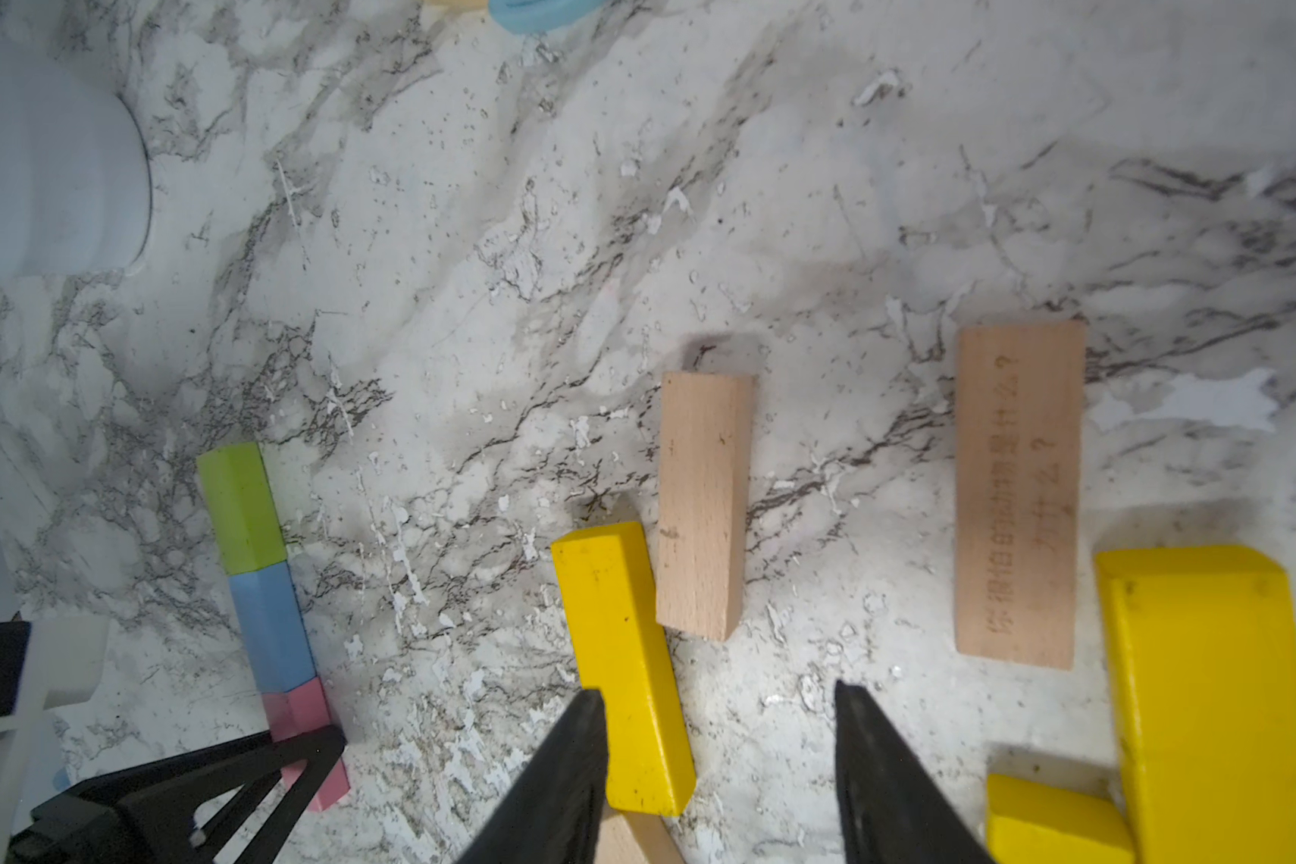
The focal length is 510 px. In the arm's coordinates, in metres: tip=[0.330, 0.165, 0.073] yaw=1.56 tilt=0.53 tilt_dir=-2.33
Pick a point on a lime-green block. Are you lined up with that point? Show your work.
Lime-green block: pixel (230, 467)
Spot straight below the gripper: (797, 582)
Offset right in the image ≈ -0.281 m
Offset up in the image ≈ 0.014 m
Image right, in the arm's axes = (cos(yaw), sin(yaw)) = (cos(1.56), sin(1.56)) = (0.011, 1.000)
Image up, in the arm's axes = (-sin(yaw), cos(yaw)) = (-1.000, 0.011)
Move = offset right × image right + offset up × image up = -0.281 × (0.011, 1.000) + 0.014 × (-1.000, 0.011) = (-0.017, -0.281) m
Target = tip + move = (0.330, 0.165) + (-0.017, -0.281) = (0.313, -0.116) m
Length of the move = √((-0.017)² + (-0.281)²) = 0.282 m
Lined up (within 0.02 m)? 0.282 ≥ 0.02, so no
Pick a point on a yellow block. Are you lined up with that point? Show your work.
Yellow block: pixel (605, 574)
Spot straight below the gripper: (797, 582)
Offset right in the image ≈ -0.060 m
Offset up in the image ≈ -0.002 m
Image right, in the arm's axes = (cos(yaw), sin(yaw)) = (cos(1.56), sin(1.56)) = (0.011, 1.000)
Image up, in the arm's axes = (-sin(yaw), cos(yaw)) = (-1.000, 0.011)
Move = offset right × image right + offset up × image up = -0.060 × (0.011, 1.000) + (-0.002) × (-1.000, 0.011) = (0.001, -0.060) m
Target = tip + move = (0.330, 0.165) + (0.001, -0.060) = (0.331, 0.105) m
Length of the move = √(0.001² + (-0.060)²) = 0.060 m
Lined up (within 0.02 m)? 0.060 ≥ 0.02, so no
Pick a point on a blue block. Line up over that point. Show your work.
Blue block: pixel (271, 628)
Spot straight below the gripper: (797, 582)
Offset right in the image ≈ -0.263 m
Offset up in the image ≈ -0.062 m
Image right, in the arm's axes = (cos(yaw), sin(yaw)) = (cos(1.56), sin(1.56)) = (0.011, 1.000)
Image up, in the arm's axes = (-sin(yaw), cos(yaw)) = (-1.000, 0.011)
Move = offset right × image right + offset up × image up = -0.263 × (0.011, 1.000) + (-0.062) × (-1.000, 0.011) = (0.059, -0.264) m
Target = tip + move = (0.330, 0.165) + (0.059, -0.264) = (0.389, -0.099) m
Length of the move = √(0.059² + (-0.264)²) = 0.271 m
Lined up before the move (within 0.02 m)? 0.271 ≥ 0.02, so no
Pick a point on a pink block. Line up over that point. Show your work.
Pink block: pixel (296, 710)
Spot straight below the gripper: (797, 582)
Offset right in the image ≈ -0.251 m
Offset up in the image ≈ -0.102 m
Image right, in the arm's axes = (cos(yaw), sin(yaw)) = (cos(1.56), sin(1.56)) = (0.011, 1.000)
Image up, in the arm's axes = (-sin(yaw), cos(yaw)) = (-1.000, 0.011)
Move = offset right × image right + offset up × image up = -0.251 × (0.011, 1.000) + (-0.102) × (-1.000, 0.011) = (0.099, -0.252) m
Target = tip + move = (0.330, 0.165) + (0.099, -0.252) = (0.429, -0.087) m
Length of the move = √(0.099² + (-0.252)²) = 0.271 m
Lined up before the move (within 0.02 m)? 0.271 ≥ 0.02, so no
